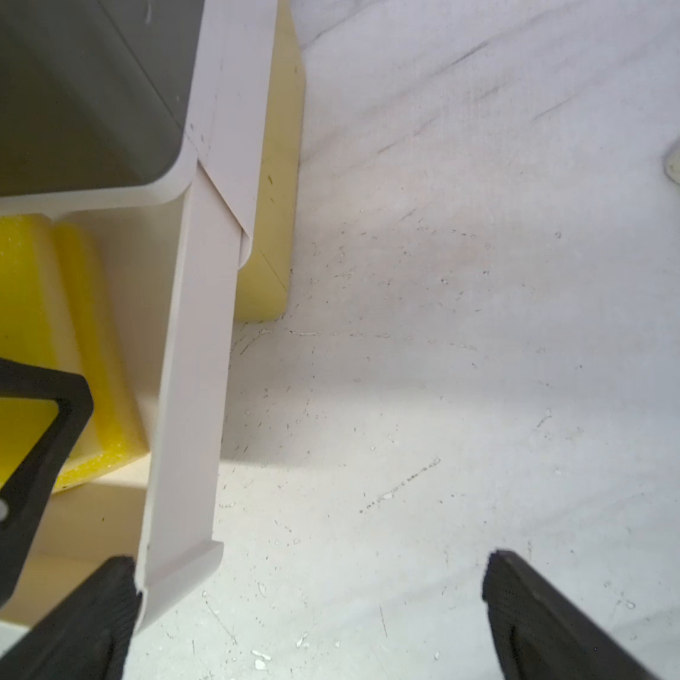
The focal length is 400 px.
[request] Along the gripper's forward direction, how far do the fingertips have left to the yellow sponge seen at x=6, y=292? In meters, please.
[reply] Still 0.101 meters.
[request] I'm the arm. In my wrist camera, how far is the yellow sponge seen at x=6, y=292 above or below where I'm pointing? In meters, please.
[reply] Around 0.030 meters up, I think.
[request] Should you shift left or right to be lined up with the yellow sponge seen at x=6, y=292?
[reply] That's left.
